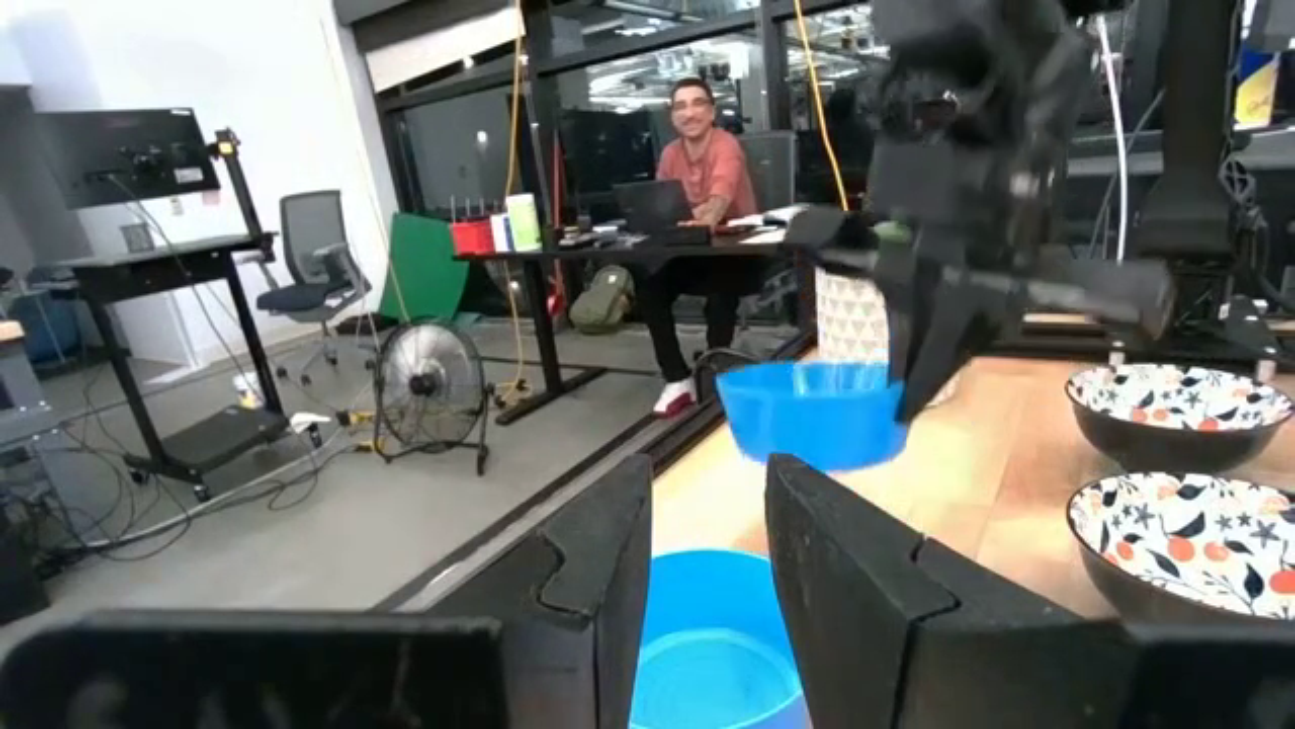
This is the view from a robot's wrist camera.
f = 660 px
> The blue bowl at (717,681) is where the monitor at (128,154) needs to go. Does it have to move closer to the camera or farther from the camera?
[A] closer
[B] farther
[A]
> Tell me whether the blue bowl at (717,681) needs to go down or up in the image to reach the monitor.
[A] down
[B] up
[B]
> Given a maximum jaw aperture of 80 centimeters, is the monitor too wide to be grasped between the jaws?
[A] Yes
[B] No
[B]
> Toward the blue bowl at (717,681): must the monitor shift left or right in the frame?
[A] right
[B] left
[A]
